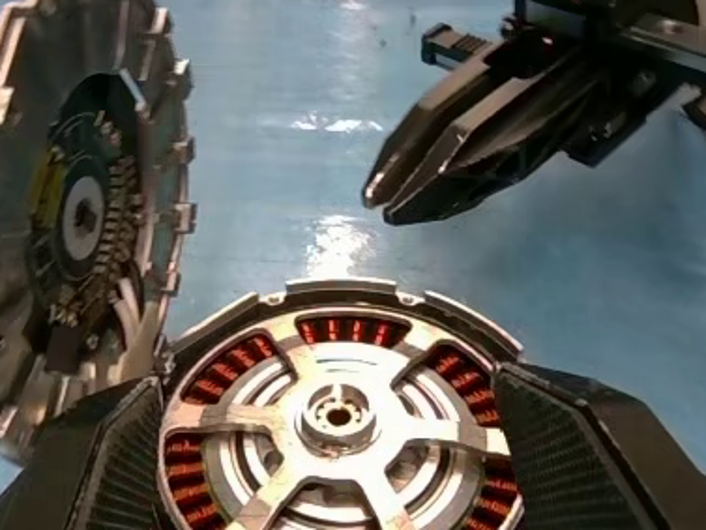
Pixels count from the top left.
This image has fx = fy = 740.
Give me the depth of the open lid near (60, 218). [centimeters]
12.4 centimeters
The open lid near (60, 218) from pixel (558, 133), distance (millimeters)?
142 millimeters
